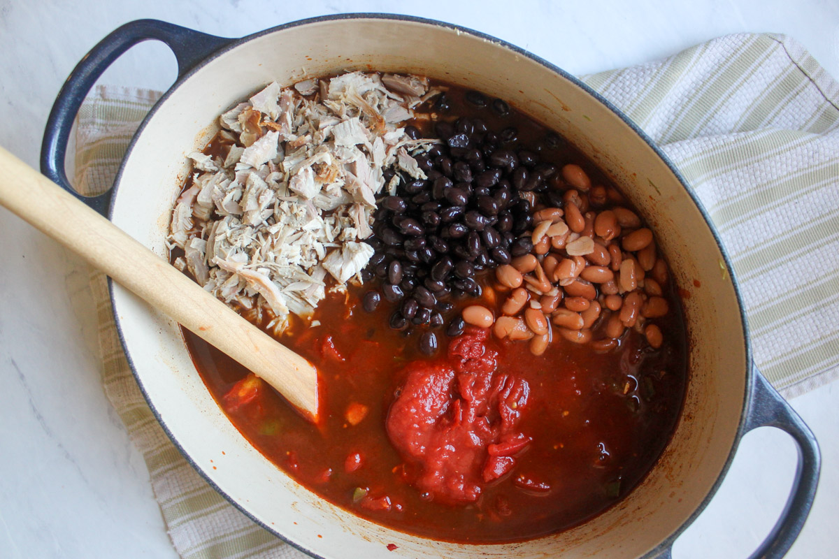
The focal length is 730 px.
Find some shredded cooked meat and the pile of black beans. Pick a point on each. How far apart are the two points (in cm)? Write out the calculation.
Shredded cooked meat: pixel (297, 190), depth ≈ 35.5 cm
Pile of black beans: pixel (453, 219), depth ≈ 36.2 cm
Difference across the image ≈ 7.8 cm
Depth difference = 36.2 - 35.5 = 0.7 cm
Straight-line distance = sqrt(difference across the image^2 + depth difference^2) = sqrt(7.8^2 + 0.7^2) = 7.8 cm
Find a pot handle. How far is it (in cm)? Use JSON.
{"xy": [92, 71], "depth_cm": 32.9}
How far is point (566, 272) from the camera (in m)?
0.37
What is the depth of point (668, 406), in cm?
37.9
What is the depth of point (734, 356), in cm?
34.5
